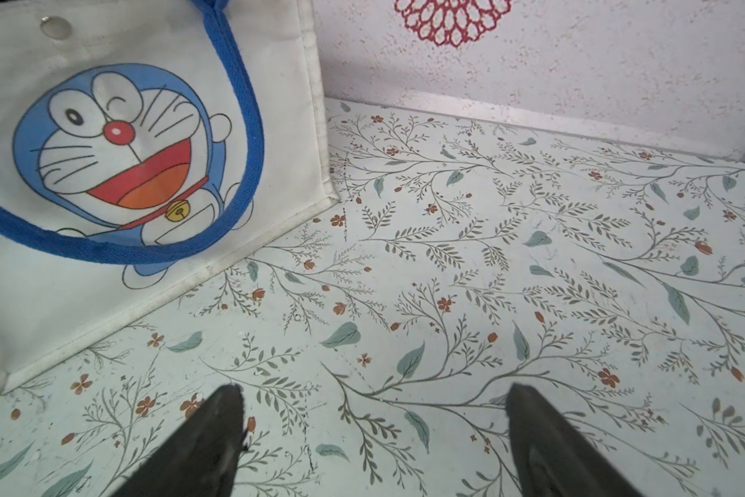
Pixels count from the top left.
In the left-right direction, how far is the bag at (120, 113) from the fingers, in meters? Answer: 0.166 meters to the left.
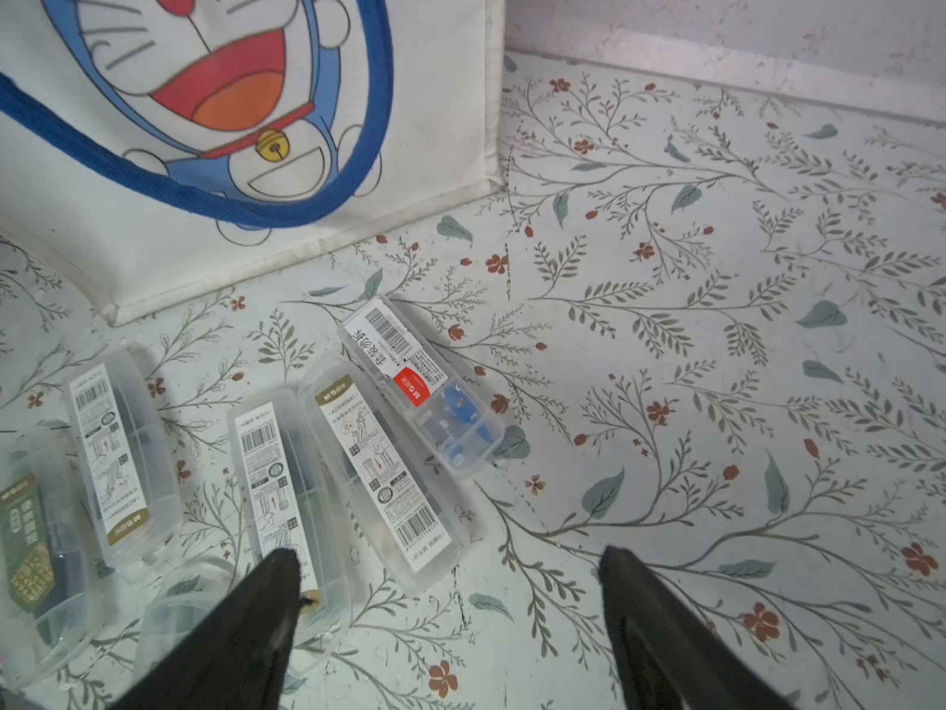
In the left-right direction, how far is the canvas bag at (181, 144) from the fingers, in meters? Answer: 0.151 meters to the left.
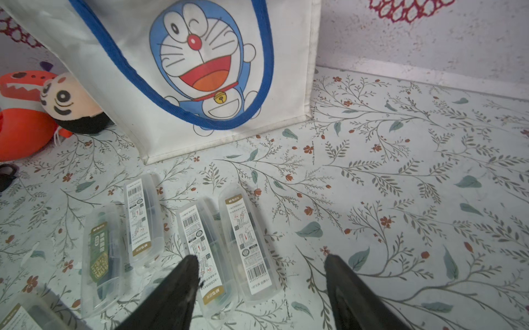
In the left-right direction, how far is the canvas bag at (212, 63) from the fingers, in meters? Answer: 0.068 meters to the left.
